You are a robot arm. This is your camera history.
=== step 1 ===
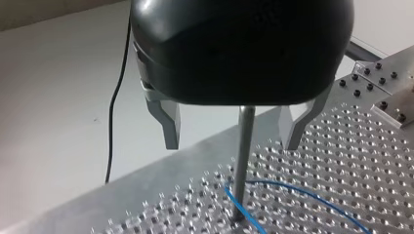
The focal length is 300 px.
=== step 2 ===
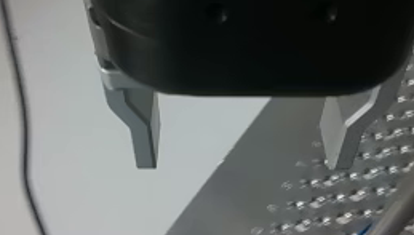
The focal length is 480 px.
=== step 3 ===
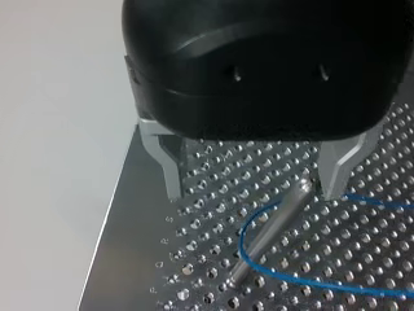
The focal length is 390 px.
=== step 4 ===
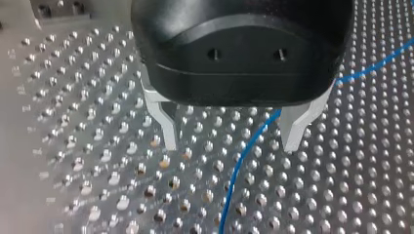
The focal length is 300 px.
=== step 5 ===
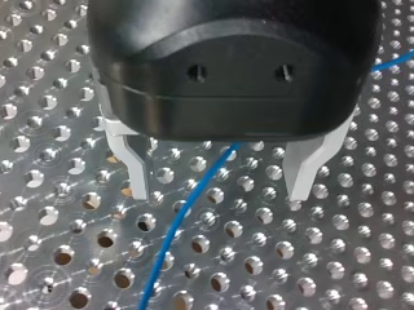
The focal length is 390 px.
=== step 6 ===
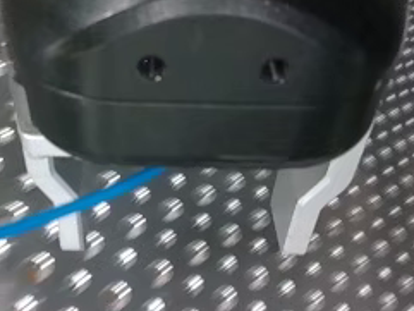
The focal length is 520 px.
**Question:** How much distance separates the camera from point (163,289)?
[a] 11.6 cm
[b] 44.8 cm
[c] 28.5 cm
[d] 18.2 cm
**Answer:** [d]

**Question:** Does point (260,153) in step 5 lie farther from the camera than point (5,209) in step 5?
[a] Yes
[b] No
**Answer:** [a]

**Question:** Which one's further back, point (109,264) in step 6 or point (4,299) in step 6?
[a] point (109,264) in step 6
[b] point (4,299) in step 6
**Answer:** [a]

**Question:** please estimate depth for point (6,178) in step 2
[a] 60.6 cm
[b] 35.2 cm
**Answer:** [b]

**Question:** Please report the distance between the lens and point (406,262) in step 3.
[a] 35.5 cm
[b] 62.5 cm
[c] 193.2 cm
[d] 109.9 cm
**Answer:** [a]

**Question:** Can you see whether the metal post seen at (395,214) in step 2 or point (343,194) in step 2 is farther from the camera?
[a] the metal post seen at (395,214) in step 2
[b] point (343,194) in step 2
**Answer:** [b]

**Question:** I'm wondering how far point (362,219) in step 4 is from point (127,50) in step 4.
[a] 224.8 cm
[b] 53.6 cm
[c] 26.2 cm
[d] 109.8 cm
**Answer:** [c]

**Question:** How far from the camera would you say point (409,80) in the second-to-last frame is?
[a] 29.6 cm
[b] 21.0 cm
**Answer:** [a]

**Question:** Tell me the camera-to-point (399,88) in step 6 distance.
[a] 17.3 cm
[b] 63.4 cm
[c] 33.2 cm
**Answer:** [c]

